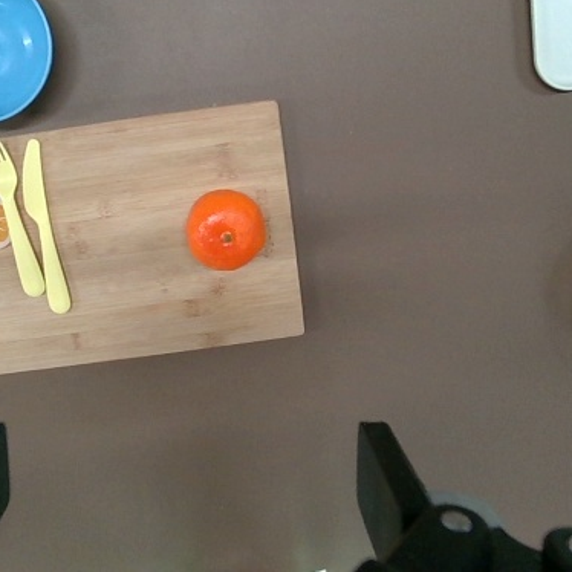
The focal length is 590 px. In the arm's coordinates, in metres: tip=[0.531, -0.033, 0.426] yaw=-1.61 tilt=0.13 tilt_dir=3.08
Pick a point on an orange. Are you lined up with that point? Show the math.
Orange: pixel (225, 221)
Going straight down, the gripper lands at: (212, 183)
Gap right in the picture: about 0.012 m
Gap up in the picture: about -0.024 m
Picture right, in the arm's axes = (cos(yaw), sin(yaw)) = (cos(-1.61), sin(-1.61)) = (-0.039, -0.999)
Picture up, in the arm's axes = (-sin(yaw), cos(yaw)) = (0.999, -0.039)
Move = gap right * picture right + gap up * picture up = 0.012 * (-0.039, -0.999) + (-0.024) * (0.999, -0.039) = (-0.024, -0.011) m
Target = tip + move = (0.531, -0.033) + (-0.024, -0.011) = (0.507, -0.044) m
Distance to move = sqrt((-0.024)^2 + (-0.011)^2) = 0.026 m
Lined up (within 0.02 m)? 0.026 >= 0.02, so no
